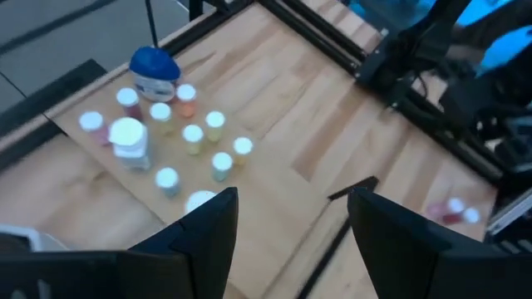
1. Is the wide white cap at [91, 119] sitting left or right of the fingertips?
left
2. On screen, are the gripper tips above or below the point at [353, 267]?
above
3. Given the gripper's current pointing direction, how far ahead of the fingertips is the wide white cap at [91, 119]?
246 millimetres
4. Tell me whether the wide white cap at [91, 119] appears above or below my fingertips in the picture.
above
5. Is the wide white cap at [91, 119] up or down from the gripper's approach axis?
down
